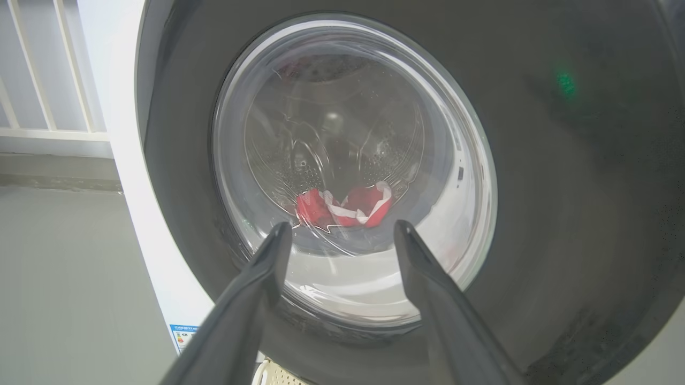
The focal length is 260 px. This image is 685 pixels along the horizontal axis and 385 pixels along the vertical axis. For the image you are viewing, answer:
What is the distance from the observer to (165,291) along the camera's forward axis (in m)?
0.438

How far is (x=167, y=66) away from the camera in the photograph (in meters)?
0.264

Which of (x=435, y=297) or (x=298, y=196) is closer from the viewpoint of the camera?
(x=435, y=297)

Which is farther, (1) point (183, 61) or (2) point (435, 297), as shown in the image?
(1) point (183, 61)

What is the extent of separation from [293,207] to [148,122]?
0.244 metres

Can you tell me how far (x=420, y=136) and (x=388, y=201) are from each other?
0.400 ft

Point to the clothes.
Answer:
(348, 205)

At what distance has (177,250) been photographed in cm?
40.0

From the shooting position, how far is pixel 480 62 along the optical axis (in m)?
0.274

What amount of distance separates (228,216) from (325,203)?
166 millimetres

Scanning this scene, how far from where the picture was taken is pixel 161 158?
301 mm

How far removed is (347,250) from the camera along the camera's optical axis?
444mm

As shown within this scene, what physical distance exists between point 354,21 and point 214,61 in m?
0.158

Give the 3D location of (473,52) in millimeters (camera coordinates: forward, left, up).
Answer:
(271, -140, 167)

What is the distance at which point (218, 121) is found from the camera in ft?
1.088

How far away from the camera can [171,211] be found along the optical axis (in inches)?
13.33

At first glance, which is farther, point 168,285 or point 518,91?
point 168,285

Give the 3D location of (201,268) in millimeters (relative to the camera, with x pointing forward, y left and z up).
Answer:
(388, 213, -92)
